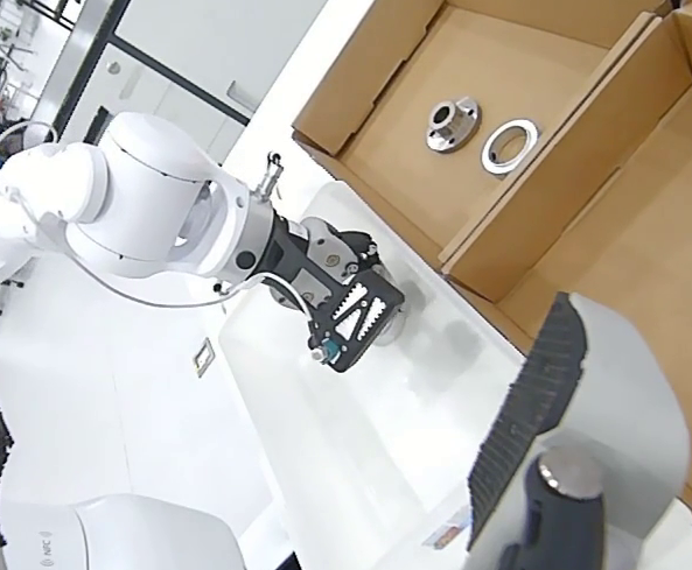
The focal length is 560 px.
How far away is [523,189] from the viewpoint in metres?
0.41

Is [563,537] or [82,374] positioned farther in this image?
[82,374]

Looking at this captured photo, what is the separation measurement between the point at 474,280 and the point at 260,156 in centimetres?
50.4

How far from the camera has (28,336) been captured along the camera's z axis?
4117mm

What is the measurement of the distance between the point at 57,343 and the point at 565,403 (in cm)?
405.0

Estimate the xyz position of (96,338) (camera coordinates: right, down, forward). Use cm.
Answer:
(-149.3, 32.1, 308.9)

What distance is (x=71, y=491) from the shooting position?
2626mm

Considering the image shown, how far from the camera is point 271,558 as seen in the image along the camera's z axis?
38.58 inches

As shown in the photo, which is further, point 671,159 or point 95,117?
point 95,117

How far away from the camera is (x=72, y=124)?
0.97 m

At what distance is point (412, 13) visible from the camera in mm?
631

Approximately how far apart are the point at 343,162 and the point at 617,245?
34.1 centimetres

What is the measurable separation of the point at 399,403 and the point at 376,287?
0.516 feet

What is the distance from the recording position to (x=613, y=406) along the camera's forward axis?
81mm

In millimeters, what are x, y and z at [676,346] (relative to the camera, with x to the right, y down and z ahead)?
(197, 39, 358)

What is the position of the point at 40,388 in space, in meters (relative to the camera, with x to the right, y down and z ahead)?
(-2.101, 0.708, 3.500)

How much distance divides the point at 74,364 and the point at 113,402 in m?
0.79

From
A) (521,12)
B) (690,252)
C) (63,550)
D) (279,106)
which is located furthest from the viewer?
(279,106)

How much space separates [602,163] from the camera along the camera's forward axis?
422 millimetres

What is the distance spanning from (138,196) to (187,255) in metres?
0.06

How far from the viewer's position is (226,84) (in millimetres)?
1090

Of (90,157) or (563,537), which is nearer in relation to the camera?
(563,537)

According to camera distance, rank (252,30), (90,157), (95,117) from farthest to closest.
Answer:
(252,30), (95,117), (90,157)
